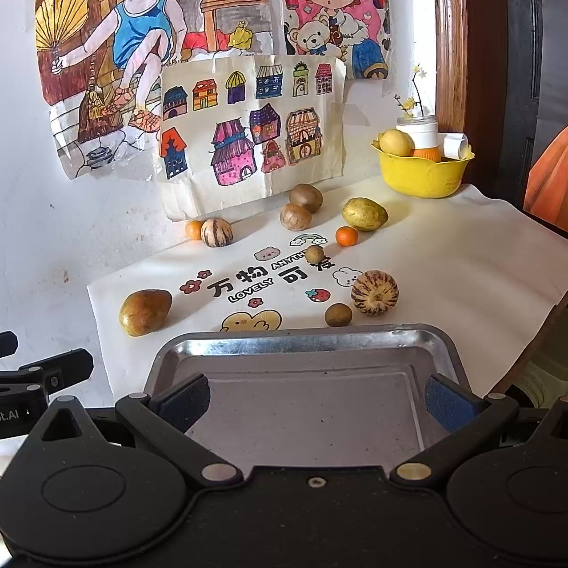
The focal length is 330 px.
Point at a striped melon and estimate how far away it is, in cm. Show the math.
Location: (376, 292)
Edges: (351, 292), (398, 292)
Apparent size = 398 - 351 = 47 px
Actual size: about 5.3 cm
Distance from the camera = focal length * actual size / apparent size = 330 * 5.3 / 47 = 37.2 cm
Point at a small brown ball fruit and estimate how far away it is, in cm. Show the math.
Location: (339, 316)
Edges: (325, 315), (352, 315)
Apparent size = 352 - 325 = 27 px
Actual size: about 3.0 cm
Distance from the camera = focal length * actual size / apparent size = 330 * 3.0 / 27 = 36.7 cm
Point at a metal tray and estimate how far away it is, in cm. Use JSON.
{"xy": [339, 396], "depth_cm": 29.7}
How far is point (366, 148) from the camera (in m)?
0.674
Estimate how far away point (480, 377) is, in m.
0.304
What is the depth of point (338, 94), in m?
0.561
